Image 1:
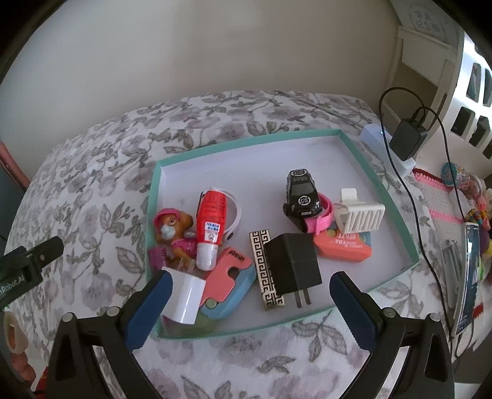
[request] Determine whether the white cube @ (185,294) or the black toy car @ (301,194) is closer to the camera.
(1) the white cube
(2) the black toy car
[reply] 1
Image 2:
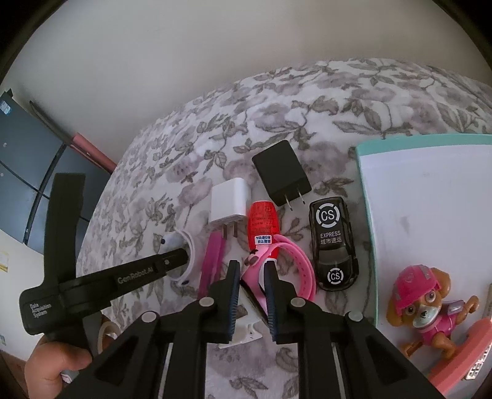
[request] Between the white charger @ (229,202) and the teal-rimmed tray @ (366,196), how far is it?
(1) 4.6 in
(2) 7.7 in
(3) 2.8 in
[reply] 1
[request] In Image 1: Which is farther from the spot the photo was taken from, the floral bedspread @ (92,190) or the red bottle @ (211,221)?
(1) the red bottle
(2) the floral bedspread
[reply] 2
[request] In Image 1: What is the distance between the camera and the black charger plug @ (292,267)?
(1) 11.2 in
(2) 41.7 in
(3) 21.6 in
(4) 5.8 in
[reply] 4
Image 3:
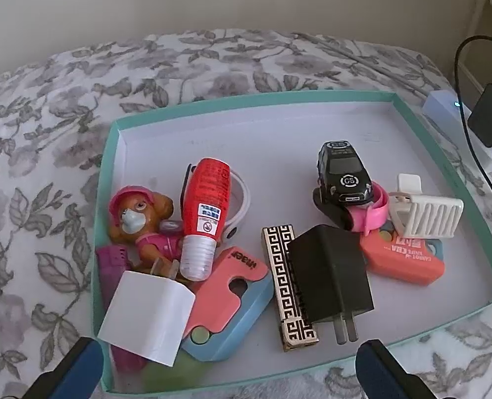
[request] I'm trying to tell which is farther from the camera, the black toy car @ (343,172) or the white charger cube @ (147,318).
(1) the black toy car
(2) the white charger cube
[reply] 1
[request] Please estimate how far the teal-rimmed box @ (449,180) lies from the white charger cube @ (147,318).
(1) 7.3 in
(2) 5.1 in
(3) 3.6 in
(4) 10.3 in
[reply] 4
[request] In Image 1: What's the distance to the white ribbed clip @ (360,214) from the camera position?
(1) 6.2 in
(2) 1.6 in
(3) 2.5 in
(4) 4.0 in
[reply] 1
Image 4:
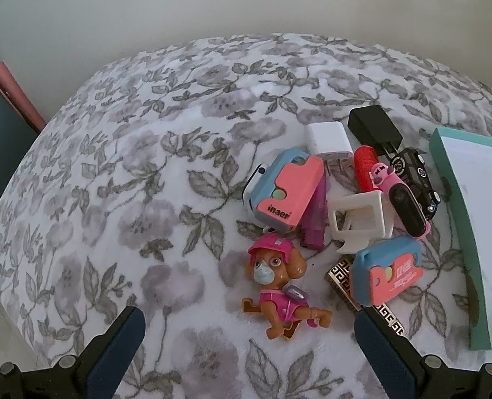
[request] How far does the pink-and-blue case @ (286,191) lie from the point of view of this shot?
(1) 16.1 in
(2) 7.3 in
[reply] 2
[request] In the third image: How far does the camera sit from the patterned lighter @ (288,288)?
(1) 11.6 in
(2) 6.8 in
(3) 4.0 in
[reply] 2
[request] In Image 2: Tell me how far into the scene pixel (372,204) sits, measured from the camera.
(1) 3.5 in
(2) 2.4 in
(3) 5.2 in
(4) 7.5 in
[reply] 3
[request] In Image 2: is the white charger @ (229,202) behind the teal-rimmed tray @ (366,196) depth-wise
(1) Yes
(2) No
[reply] 1
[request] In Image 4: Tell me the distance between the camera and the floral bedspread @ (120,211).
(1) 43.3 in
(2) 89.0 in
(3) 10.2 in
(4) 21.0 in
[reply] 3
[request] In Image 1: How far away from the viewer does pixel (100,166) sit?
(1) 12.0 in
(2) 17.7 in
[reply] 1
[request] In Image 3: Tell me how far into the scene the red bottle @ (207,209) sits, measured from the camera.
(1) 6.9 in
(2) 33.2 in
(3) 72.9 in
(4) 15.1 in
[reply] 1
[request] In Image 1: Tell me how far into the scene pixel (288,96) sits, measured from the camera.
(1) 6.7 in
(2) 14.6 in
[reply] 2
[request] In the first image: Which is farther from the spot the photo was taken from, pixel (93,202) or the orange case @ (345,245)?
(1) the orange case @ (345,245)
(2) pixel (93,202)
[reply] 2
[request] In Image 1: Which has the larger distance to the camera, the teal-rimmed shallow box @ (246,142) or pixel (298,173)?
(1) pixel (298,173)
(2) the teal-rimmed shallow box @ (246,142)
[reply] 2
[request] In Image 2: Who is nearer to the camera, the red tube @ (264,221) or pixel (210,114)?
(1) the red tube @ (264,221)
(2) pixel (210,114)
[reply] 1
